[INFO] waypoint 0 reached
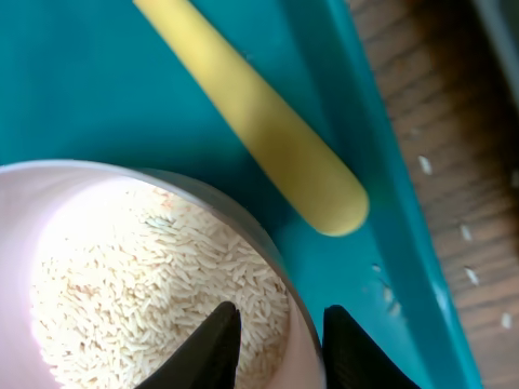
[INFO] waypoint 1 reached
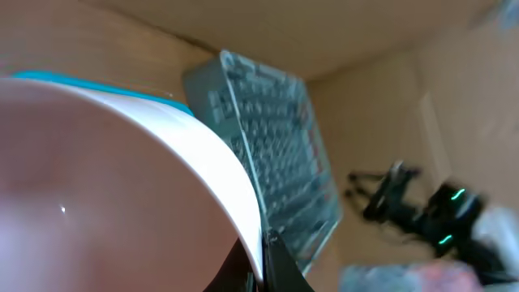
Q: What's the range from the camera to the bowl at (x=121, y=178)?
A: 12.4 cm, roughly.
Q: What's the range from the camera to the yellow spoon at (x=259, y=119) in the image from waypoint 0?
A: That's 10.8 cm.
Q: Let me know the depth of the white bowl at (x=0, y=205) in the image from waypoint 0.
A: Roughly 10.8 cm.
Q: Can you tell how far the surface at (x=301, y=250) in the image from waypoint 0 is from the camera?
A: Its depth is about 12.6 cm.
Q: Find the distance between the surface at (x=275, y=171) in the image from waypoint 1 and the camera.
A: It's about 67.6 cm away.
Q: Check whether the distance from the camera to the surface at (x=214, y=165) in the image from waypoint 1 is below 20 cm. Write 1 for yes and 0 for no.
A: 1
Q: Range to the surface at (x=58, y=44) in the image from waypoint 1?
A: It's 34.7 cm away.
